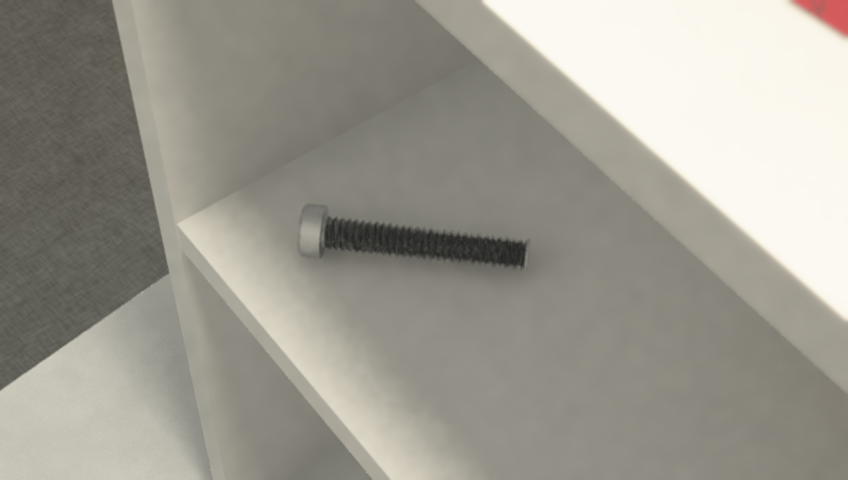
Seen from the camera, the spot at pixel [812, 39] lies at a depth of 21.0 cm.
The spot at pixel [732, 425] has a depth from the camera of 38.2 cm.
For the bolt at [402, 240] versus the spot at pixel [203, 385], closer to the camera is the bolt at [402, 240].
The estimated distance from the bolt at [402, 240] to the spot at pixel [705, 416] is 9.7 cm.
